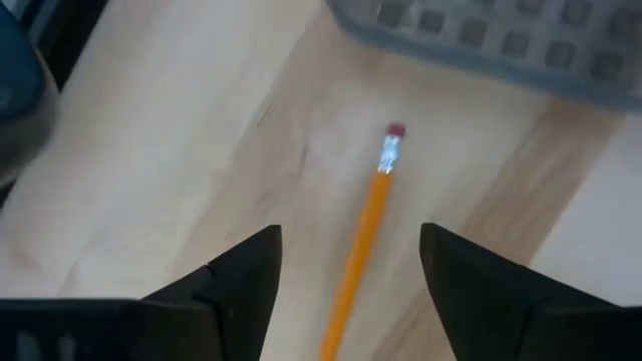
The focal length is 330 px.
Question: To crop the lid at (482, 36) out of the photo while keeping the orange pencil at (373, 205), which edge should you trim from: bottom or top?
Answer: top

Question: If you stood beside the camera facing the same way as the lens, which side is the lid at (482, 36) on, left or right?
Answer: right

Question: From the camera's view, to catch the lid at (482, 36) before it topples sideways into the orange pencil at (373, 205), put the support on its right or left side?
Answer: left

